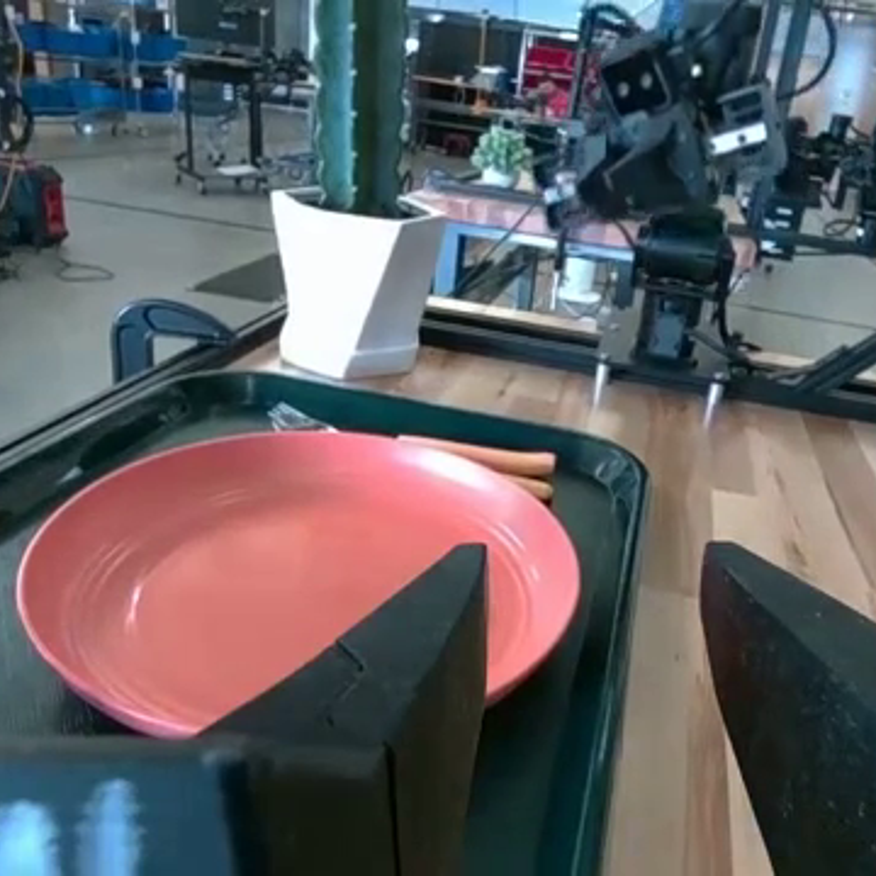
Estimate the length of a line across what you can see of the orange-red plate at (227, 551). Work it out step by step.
True size ≈ 24.2 cm
Edge pixels: (21, 608), (570, 546)
Apparent size = sqrt((570 - 21)^2 + (608 - 546)^2) = 552 px
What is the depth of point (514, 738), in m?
0.33
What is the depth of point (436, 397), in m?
0.67
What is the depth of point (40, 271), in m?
3.54
